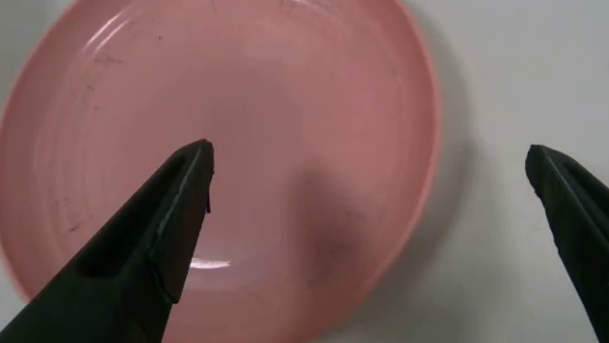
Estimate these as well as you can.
The camera sees the spot at pixel (99,329) at a depth of 6.9 cm.
The spot at pixel (52,339) is at a depth of 6.8 cm.
Measured from the camera, the spot at pixel (65,240) is 18.8 cm away.
Relative to the camera, the spot at pixel (289,85) sits at a depth of 19.3 cm.
From the viewpoint of this photo, the spot at pixel (170,198) is 9.8 cm away.
